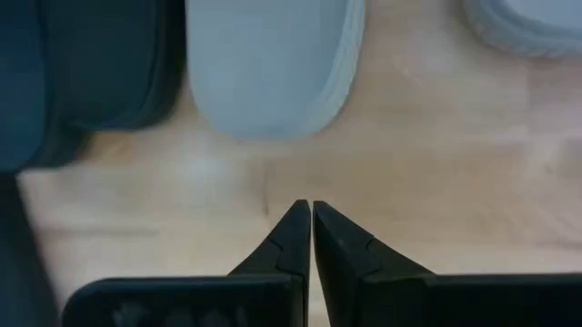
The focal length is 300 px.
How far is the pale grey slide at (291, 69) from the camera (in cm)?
14.1
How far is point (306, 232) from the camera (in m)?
0.078
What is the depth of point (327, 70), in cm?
12.6
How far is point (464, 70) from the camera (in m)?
0.128
